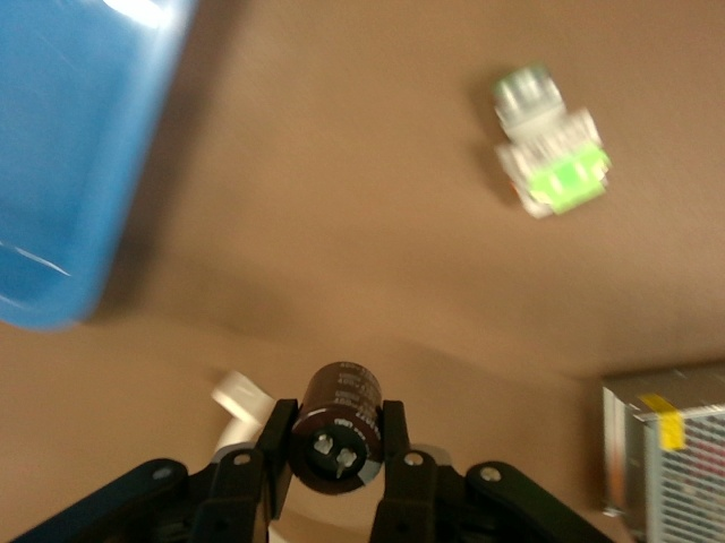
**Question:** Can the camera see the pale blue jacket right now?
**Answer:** nope

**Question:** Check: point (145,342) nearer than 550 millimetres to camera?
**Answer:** yep

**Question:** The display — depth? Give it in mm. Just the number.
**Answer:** display not found

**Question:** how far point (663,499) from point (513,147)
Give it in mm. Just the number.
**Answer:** 203

